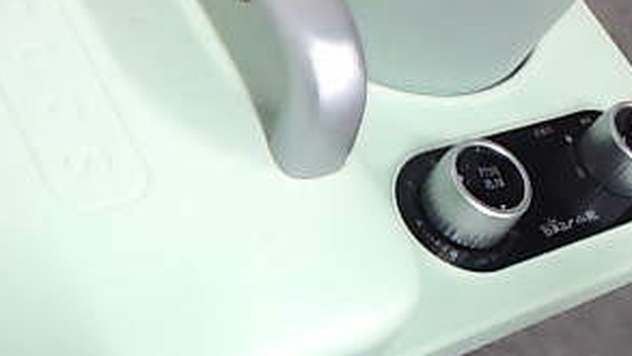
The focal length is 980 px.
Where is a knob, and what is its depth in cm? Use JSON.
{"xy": [475, 195], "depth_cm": 32.7}
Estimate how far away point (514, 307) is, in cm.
32.9
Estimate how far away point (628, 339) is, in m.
0.422
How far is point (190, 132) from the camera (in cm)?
27.2
